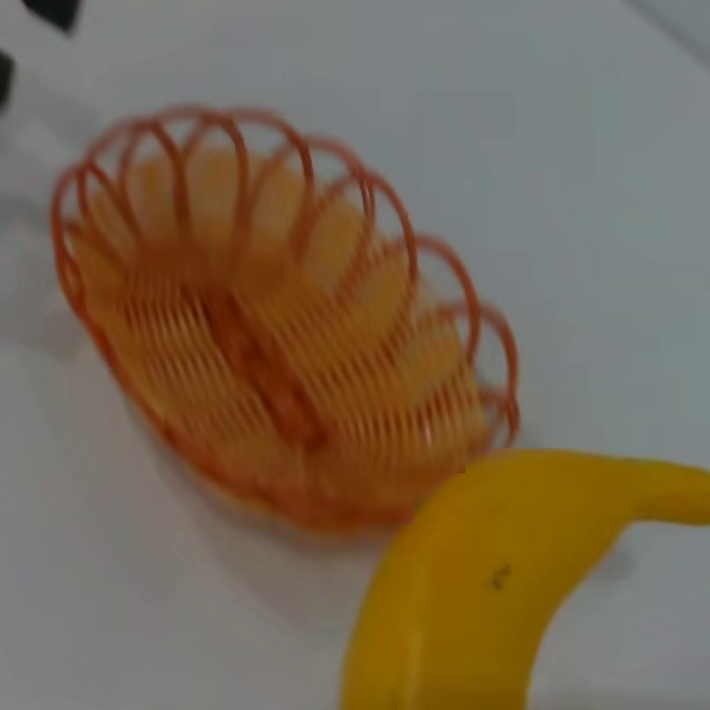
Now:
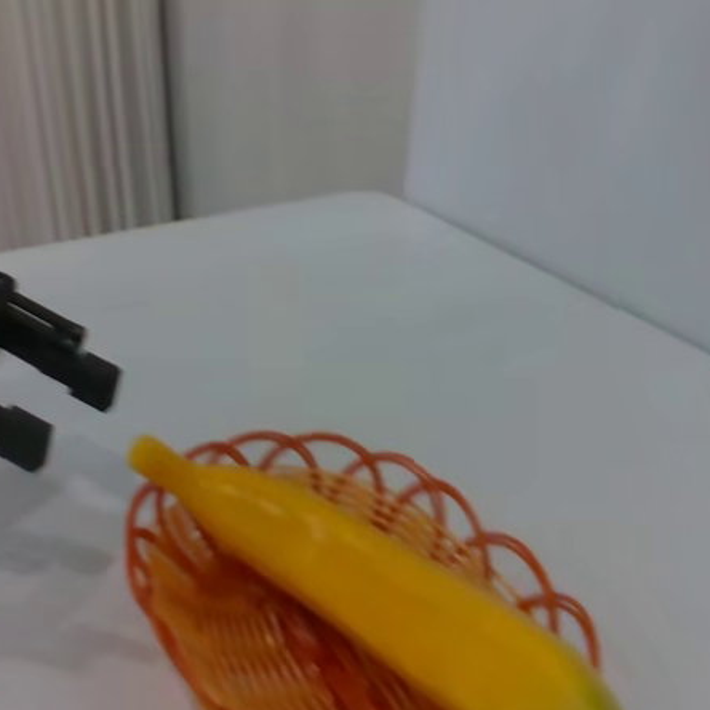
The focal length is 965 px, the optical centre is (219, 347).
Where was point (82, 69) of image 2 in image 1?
out of view
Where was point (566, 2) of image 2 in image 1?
out of view
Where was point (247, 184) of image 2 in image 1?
out of view
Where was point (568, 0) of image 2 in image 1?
out of view
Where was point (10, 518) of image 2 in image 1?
out of view
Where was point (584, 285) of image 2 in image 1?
out of view
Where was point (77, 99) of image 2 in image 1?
out of view
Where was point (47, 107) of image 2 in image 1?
out of view
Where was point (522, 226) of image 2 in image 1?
out of view
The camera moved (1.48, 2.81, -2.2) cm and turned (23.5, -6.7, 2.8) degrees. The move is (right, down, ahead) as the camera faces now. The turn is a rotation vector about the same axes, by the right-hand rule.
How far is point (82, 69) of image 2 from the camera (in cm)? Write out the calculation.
Match in image 1: out of view, so can't triangulate
Depth ≈ 157.7 cm
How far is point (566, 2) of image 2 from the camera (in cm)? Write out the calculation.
Match in image 1: out of view, so can't triangulate
Depth ≈ 58.3 cm
